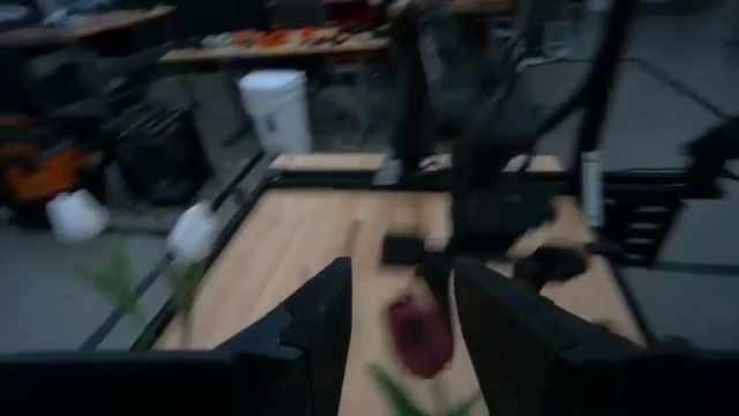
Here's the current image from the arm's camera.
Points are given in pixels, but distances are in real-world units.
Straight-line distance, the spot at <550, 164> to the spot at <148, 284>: 76 in.
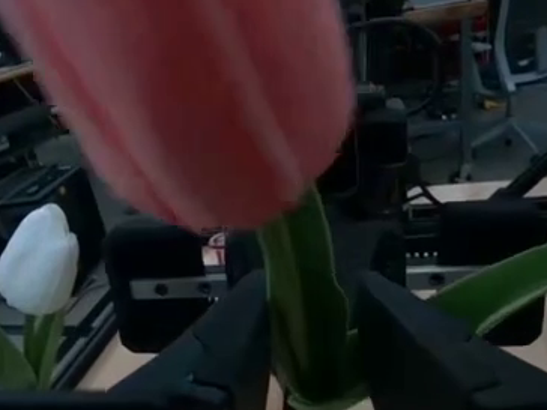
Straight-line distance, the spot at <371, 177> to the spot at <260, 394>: 6 in.
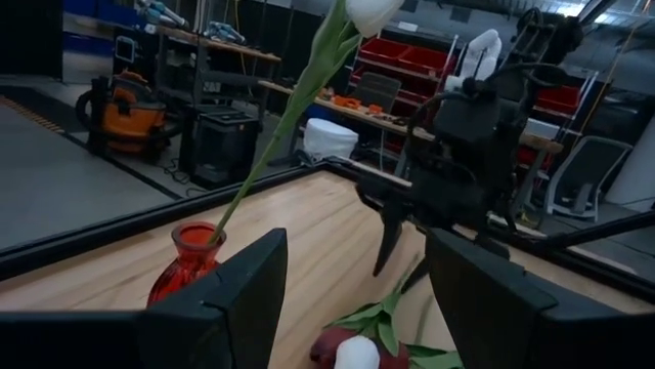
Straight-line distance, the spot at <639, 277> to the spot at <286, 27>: 176 in.
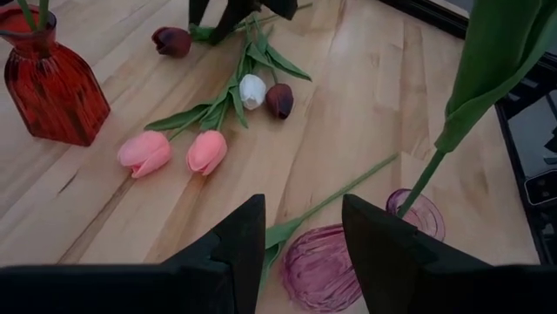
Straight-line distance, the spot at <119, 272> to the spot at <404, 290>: 2 in.
